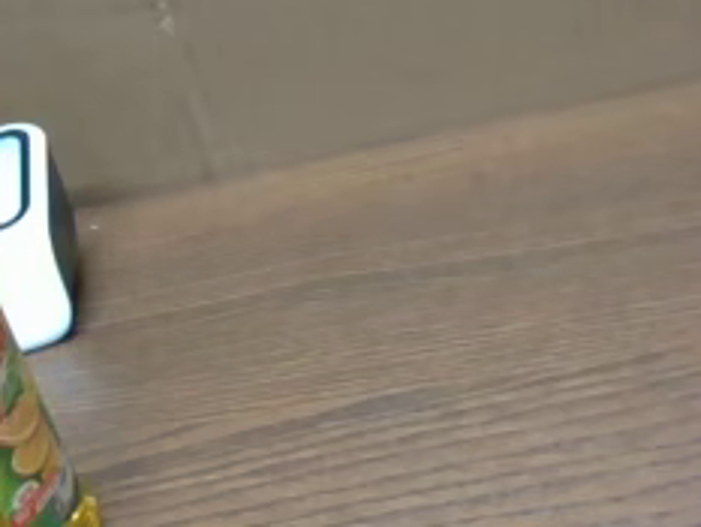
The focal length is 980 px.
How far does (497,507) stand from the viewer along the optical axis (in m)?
0.350

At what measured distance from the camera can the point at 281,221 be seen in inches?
22.77

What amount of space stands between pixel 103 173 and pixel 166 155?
4.8 cm

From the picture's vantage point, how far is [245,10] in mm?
592

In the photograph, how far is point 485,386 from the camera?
40.5 centimetres

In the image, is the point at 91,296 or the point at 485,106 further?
the point at 485,106

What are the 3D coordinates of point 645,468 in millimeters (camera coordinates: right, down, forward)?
(100, 69, 350)

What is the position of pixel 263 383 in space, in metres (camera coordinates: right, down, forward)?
(-0.040, 0.053, 0.441)

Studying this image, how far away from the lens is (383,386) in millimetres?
422

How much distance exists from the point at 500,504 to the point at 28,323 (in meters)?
0.273

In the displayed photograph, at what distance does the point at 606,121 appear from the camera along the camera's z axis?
0.588 meters

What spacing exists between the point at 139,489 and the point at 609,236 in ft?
0.818

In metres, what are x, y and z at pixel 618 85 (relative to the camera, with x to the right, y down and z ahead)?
(0.163, -0.110, 0.609)

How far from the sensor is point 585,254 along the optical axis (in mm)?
472

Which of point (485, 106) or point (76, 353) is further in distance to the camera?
point (485, 106)

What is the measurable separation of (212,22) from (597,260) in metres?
0.281

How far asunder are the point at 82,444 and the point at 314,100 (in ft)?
0.920

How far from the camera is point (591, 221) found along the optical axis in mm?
497

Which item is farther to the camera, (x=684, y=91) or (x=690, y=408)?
(x=684, y=91)

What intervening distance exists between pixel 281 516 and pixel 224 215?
0.272 meters

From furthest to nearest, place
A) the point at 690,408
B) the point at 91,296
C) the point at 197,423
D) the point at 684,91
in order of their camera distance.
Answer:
1. the point at 684,91
2. the point at 91,296
3. the point at 197,423
4. the point at 690,408

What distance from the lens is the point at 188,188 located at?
0.653 m

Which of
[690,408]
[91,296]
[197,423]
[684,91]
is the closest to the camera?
[690,408]
